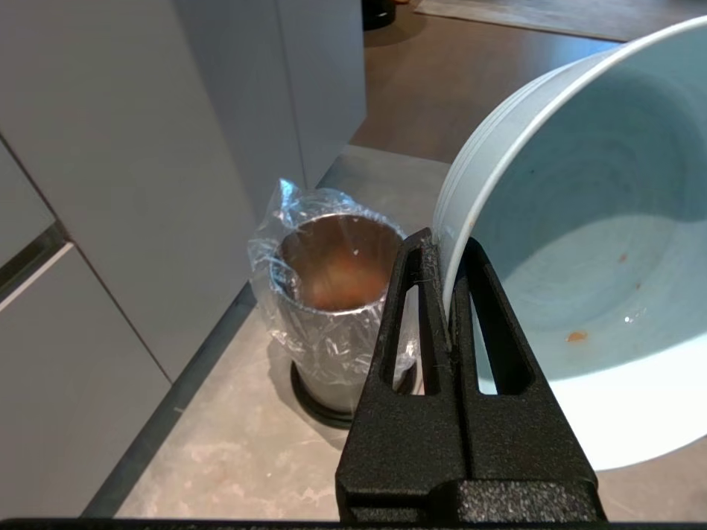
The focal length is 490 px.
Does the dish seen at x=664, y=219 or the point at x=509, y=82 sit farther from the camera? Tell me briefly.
The point at x=509, y=82 sits farther back.
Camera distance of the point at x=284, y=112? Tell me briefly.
Roughly 872 mm from the viewpoint.
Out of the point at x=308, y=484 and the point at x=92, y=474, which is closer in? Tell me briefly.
The point at x=92, y=474 is closer.
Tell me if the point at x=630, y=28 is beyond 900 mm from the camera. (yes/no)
yes
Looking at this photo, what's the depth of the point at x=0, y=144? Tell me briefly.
Roughly 446 mm.
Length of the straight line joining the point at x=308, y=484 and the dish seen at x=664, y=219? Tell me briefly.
Estimated: 684 mm.
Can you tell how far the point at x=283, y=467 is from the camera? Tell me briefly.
It's about 763 mm away.
